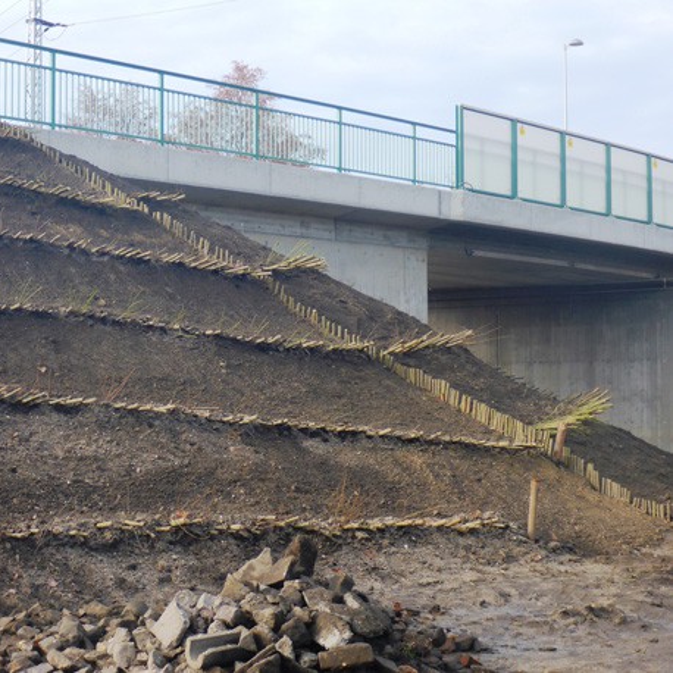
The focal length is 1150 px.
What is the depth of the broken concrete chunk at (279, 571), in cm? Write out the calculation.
Opposite edges: (262, 585), (295, 558)
Real span ≈ 28.6 cm
Span in the image = √((295 - 262)² + (585 - 558)²) = 43 px
Distance = focal length · real span / span in the image = 1150 · 28.6 / 43 = 764.9 cm
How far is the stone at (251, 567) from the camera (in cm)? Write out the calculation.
Opposite edges: (232, 577), (270, 549)
Real span ≈ 33.1 cm
Span in the image = √((270 - 232)² + (577 - 549)²) = 47 px
Distance = focal length · real span / span in the image = 1150 · 33.1 / 47 = 809.9 cm
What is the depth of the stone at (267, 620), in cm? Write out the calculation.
Opposite edges: (252, 617), (283, 617)
Real span ≈ 19.1 cm
Span in the image = 283 - 252 = 31 px
Distance = focal length · real span / span in the image = 1150 · 19.1 / 31 = 708.5 cm
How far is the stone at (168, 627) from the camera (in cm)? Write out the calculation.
Opposite edges: (186, 609), (158, 643)
Real span ≈ 27.0 cm
Span in the image = √((186 - 158)² + (643 - 609)²) = 44 px
Distance = focal length · real span / span in the image = 1150 · 27.0 / 44 = 705.7 cm
